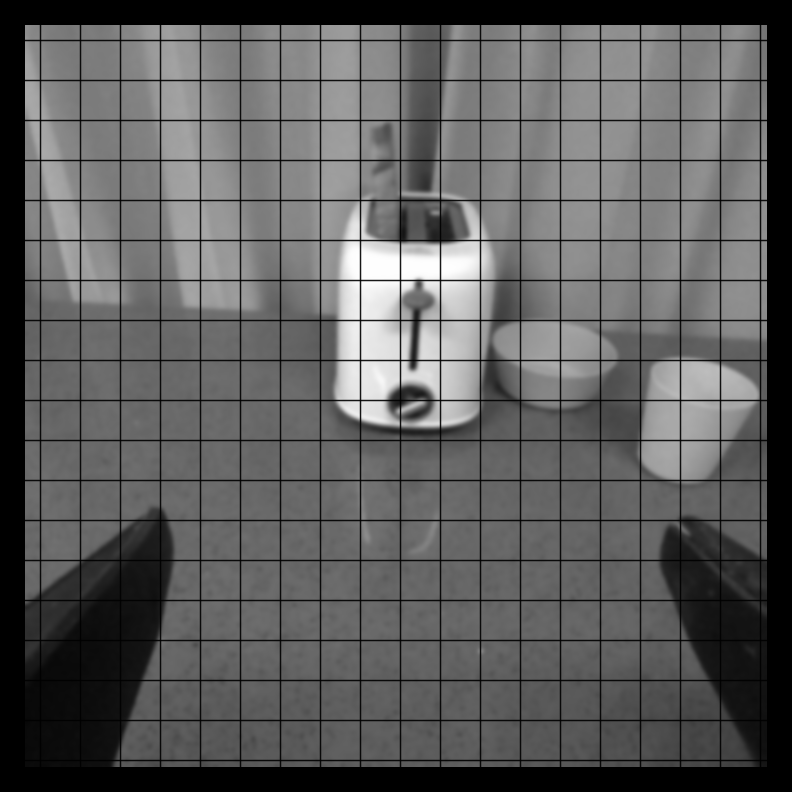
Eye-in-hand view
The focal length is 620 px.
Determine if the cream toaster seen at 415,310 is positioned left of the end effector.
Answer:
no
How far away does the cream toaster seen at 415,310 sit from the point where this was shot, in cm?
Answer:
47.4
